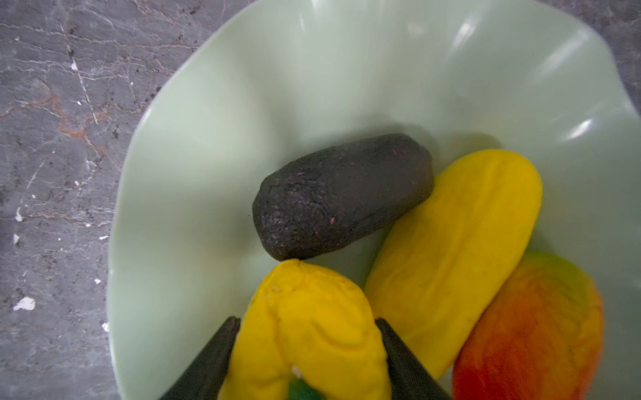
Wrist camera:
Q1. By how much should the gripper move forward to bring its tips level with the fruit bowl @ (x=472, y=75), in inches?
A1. 2.0 in

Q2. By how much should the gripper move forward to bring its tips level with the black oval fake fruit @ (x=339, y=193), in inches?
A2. 1.0 in

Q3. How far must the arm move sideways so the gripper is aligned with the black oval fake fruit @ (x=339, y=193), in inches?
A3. Right by 0.6 in

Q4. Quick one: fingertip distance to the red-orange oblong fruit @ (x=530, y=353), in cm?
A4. 8.7 cm

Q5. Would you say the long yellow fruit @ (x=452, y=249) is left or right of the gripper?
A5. Right

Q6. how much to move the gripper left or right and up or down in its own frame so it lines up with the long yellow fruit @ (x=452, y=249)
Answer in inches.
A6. Right by 2.5 in, then up by 1.0 in

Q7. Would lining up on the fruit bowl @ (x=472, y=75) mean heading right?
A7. Yes

